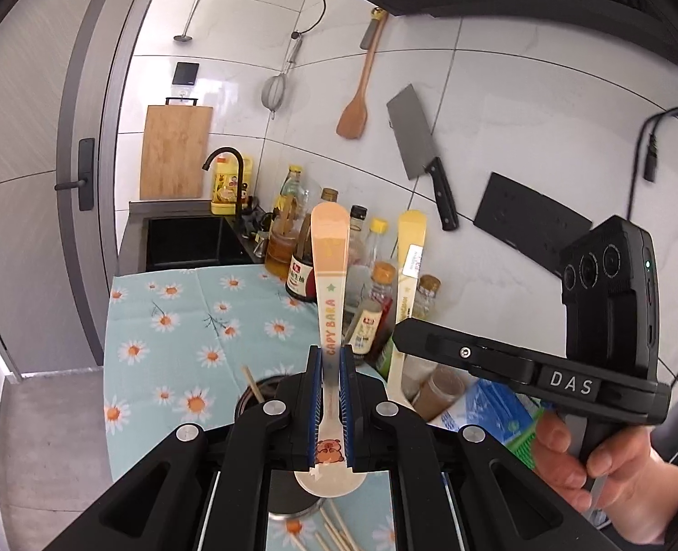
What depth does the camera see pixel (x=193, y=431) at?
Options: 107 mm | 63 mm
63 mm
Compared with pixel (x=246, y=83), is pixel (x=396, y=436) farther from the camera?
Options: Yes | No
No
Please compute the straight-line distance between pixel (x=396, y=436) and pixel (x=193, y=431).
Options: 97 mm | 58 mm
58 mm
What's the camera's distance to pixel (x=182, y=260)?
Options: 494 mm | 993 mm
993 mm
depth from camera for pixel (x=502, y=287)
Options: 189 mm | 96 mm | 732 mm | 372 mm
372 mm
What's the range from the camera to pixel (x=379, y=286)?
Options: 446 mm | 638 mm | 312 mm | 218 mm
446 mm
